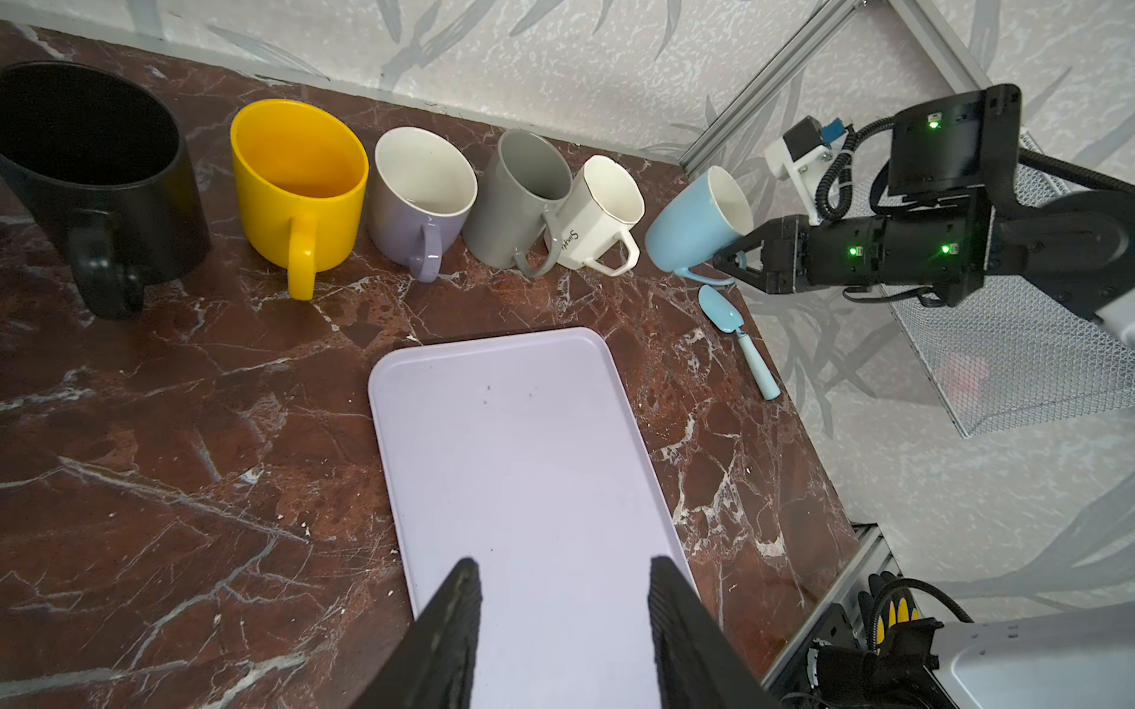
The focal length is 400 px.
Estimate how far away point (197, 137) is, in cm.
33.7
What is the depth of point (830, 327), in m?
0.698
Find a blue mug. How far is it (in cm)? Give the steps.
Position in the image: (687, 223)
Opposite edges: (664, 208), (739, 236)
Apparent size = √((739 - 664)² + (236 - 208)²) = 80 px
Real size ≈ 9.2 cm
Depth = focal length · real size / apparent size = 400 · 9.2 / 80 = 46.0 cm
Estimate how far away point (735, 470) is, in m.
0.548
